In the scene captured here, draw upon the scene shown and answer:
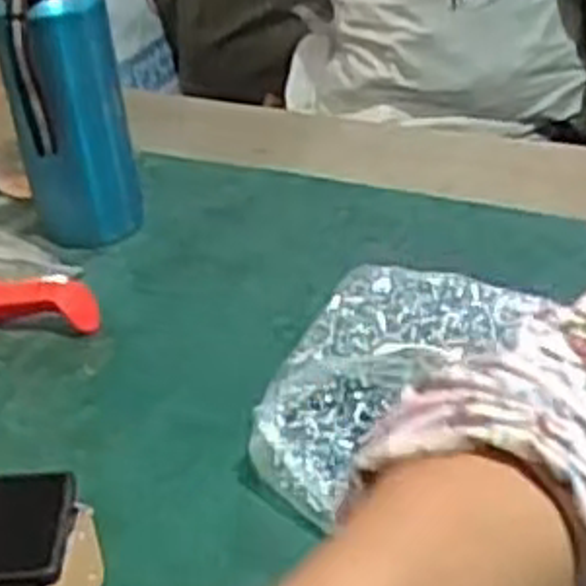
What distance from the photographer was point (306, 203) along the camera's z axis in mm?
979

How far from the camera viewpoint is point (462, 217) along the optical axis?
0.937 meters

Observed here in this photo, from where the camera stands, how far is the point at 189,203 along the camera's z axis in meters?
0.944

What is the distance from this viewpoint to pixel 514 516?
309mm

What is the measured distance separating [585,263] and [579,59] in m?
1.022

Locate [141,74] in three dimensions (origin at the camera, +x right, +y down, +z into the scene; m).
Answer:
(-0.227, -0.325, 1.856)

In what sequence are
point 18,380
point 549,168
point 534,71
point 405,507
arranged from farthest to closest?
1. point 534,71
2. point 549,168
3. point 18,380
4. point 405,507

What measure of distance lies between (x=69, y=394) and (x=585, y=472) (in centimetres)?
48.7

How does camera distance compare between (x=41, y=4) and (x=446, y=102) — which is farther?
(x=446, y=102)

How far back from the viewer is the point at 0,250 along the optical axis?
2.753ft

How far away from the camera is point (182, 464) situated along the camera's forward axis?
2.228ft

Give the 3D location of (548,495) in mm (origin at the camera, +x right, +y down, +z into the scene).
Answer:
(70, 55, 315)

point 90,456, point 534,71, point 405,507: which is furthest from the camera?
point 534,71

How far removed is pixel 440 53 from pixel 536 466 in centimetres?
159.3

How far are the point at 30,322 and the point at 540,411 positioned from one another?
52.5 cm

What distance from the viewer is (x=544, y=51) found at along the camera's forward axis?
185.6 centimetres

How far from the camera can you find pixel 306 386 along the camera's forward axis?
2.340 ft

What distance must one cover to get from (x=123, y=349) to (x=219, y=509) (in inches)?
6.64

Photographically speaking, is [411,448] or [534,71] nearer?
[411,448]

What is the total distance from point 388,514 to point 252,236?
2.075 ft

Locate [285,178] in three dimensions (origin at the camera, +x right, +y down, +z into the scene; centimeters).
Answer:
(-0.6, -9.4, 99.9)

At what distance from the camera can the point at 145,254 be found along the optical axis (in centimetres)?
88.8
